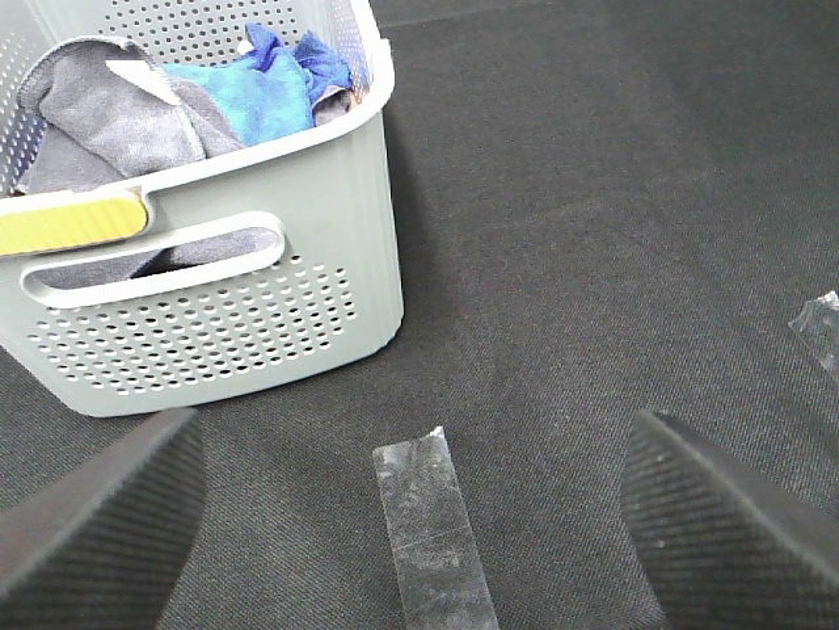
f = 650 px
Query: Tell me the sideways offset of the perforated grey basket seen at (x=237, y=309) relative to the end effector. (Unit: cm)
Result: Estimate: 9.2 centimetres to the left.
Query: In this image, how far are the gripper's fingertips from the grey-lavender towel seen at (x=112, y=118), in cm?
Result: The grey-lavender towel seen at (x=112, y=118) is 37.9 centimetres away.
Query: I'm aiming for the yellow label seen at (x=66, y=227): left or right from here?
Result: Left for the yellow label seen at (x=66, y=227).
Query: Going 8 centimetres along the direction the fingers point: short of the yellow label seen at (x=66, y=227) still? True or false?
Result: True.
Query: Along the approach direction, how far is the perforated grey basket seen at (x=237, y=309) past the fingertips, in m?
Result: 0.216 metres in the pointing direction.
